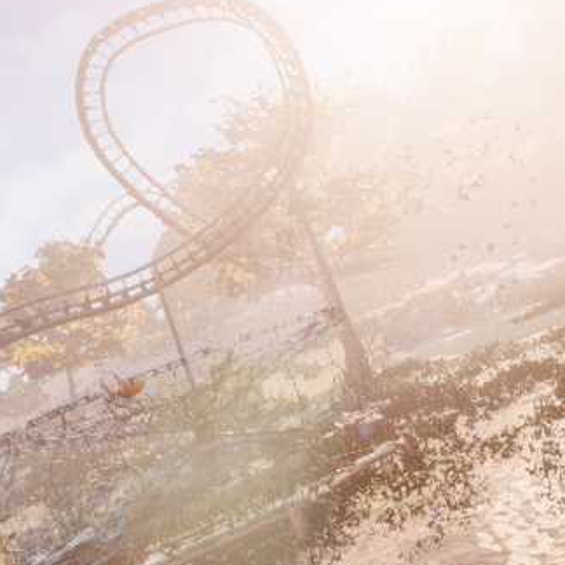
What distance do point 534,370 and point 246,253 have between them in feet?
70.3

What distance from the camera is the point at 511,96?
5782 centimetres

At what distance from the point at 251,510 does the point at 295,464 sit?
8.02 ft

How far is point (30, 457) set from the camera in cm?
4525

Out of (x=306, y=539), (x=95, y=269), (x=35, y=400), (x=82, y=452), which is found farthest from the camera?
(x=35, y=400)

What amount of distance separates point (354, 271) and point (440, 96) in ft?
106

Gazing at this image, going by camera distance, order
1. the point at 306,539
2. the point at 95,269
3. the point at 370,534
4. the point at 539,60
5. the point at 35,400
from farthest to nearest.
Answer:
1. the point at 35,400
2. the point at 539,60
3. the point at 95,269
4. the point at 306,539
5. the point at 370,534

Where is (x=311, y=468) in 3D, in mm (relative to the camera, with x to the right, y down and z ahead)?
(722, 4389, 13952)

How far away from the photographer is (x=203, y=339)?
75.2m

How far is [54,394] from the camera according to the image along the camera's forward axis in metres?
68.2

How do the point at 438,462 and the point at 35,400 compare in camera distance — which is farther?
the point at 35,400

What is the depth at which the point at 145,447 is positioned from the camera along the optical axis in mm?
38036

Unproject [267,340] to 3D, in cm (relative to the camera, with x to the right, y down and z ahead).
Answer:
(-152, 605, 6204)

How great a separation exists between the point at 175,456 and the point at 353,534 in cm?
2327

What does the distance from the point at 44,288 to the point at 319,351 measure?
73.3 ft

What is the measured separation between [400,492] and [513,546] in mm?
3736

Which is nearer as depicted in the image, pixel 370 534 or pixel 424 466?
pixel 370 534

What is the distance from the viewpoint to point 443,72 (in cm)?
6262

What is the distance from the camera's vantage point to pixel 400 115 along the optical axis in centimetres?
6702

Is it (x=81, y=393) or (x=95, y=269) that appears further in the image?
(x=81, y=393)

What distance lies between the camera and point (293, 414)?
94.6 feet

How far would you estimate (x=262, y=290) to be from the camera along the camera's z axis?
42.2 metres

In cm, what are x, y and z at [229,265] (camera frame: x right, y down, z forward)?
(-352, -130, 3770)
